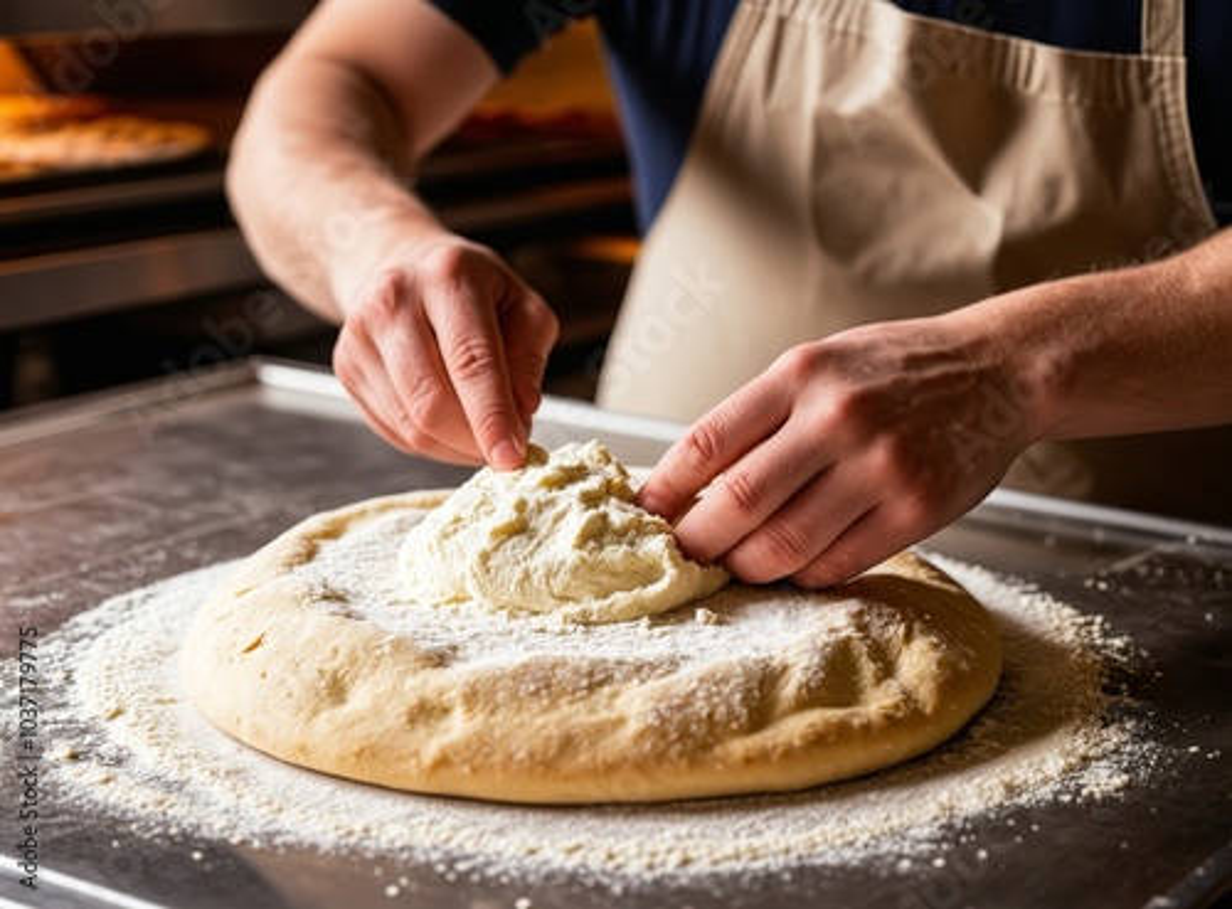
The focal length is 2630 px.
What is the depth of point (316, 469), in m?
1.465
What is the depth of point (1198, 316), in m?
1.213
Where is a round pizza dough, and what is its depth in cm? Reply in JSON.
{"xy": [575, 683], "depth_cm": 105.9}
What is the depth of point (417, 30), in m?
1.587
